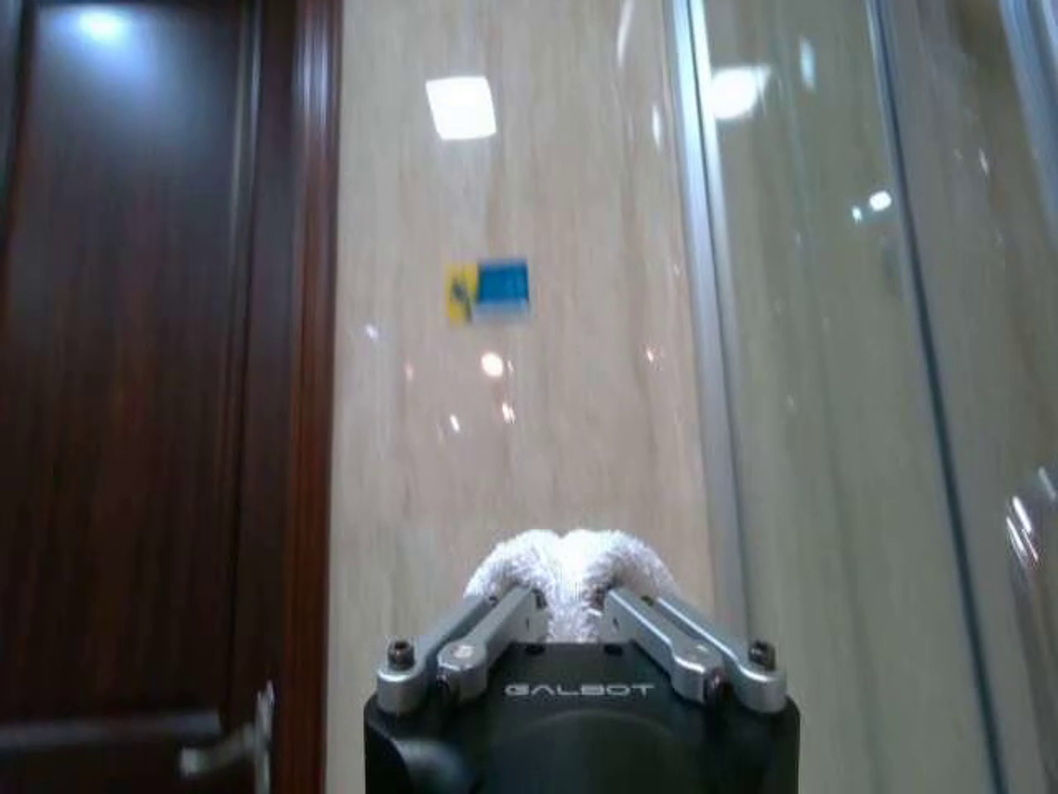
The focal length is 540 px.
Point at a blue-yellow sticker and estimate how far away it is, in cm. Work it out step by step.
Location: (490, 288)
Edge pixels: (447, 296), (527, 285)
Span in pixels = sqrt((527 - 447)**2 + (296 - 285)**2) = 81 px
Real span ~ 11.6 cm
Distance = focal length * real span / span in pixels = 540 * 11.6 / 81 = 77.3 cm
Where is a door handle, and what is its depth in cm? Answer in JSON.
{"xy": [252, 743], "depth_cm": 76.1}
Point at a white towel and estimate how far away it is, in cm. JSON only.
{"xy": [571, 569], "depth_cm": 18.0}
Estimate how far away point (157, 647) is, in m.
0.800
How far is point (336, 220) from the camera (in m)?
0.794
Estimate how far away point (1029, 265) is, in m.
0.302
